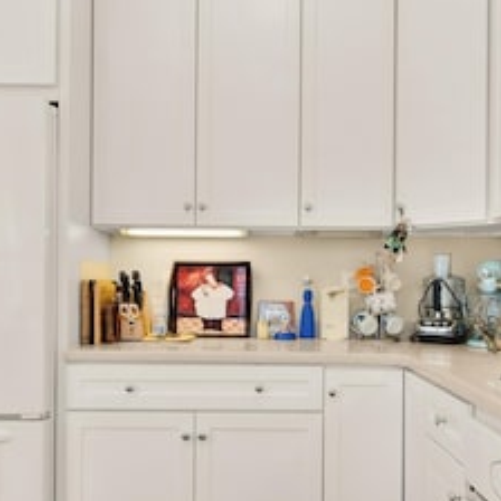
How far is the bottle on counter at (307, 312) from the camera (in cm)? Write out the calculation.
Edge pixels: (308, 285), (308, 339)
Real size: about 23.7 cm
Size in the image = 339 - 285 = 54 px
Focal length: about 710 px
Depth = focal length * real size / size in the image = 710 * 23.7 / 54 = 311.6 cm
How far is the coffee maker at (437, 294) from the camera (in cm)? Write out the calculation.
Edge pixels: (449, 256), (431, 343)
Real size: about 37.3 cm
Size in the image = sqrt((449 - 431)^2 + (343 - 256)^2) = 89 px
Depth = focal length * real size / size in the image = 710 * 37.3 / 89 = 297.6 cm
